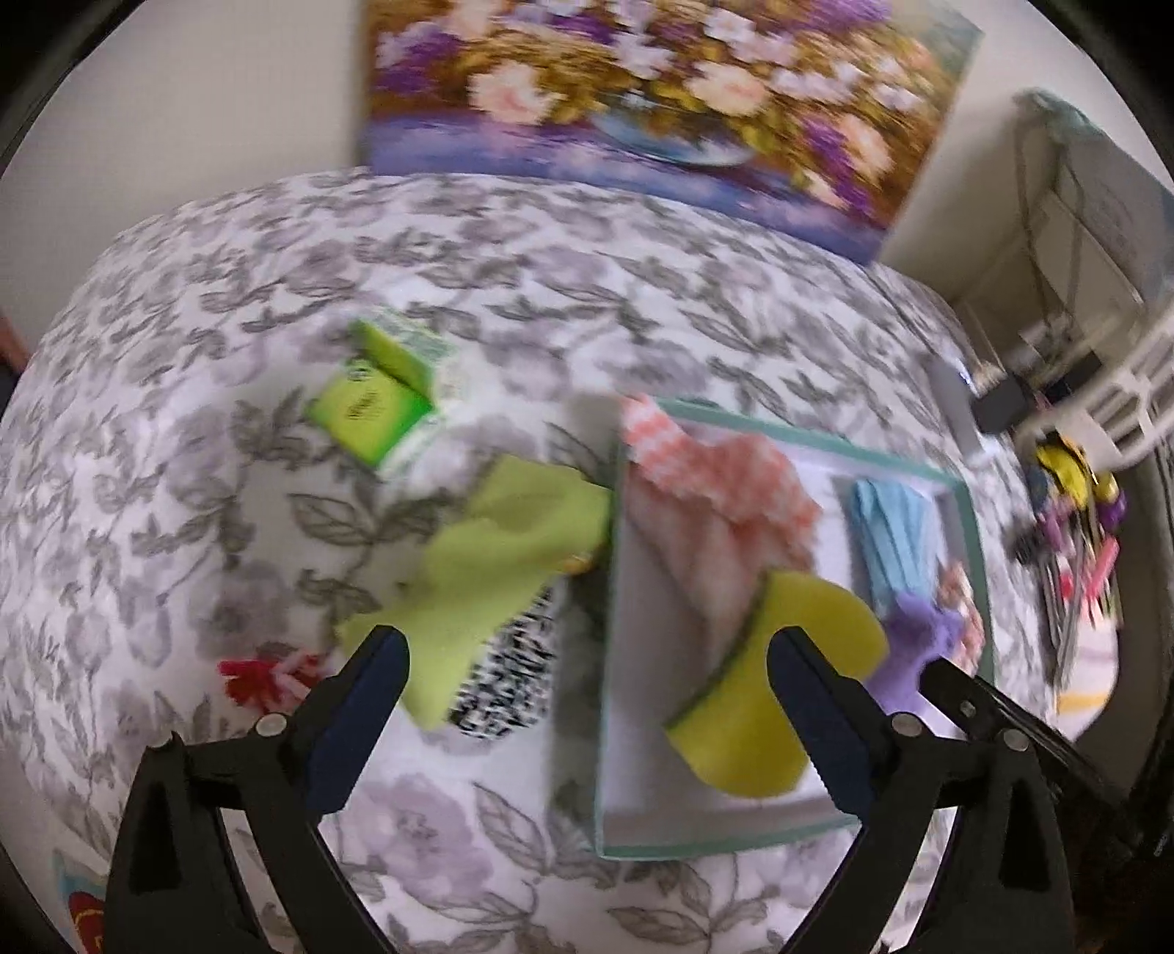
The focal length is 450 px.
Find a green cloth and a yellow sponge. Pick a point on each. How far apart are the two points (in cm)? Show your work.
Green cloth: pixel (532, 518), depth ≈ 18.6 cm
Yellow sponge: pixel (735, 737), depth ≈ 15.6 cm
Gap in the image plane ≈ 12.0 cm
Depth gap = 18.6 − 15.6 = 3.0 cm
Total distance = √(gap in the image plane² + depth gap²) = √(12.0² + 3.0²) = 12.4 cm
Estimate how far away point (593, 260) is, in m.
0.32
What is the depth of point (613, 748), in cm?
19.7
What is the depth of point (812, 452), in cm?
26.9
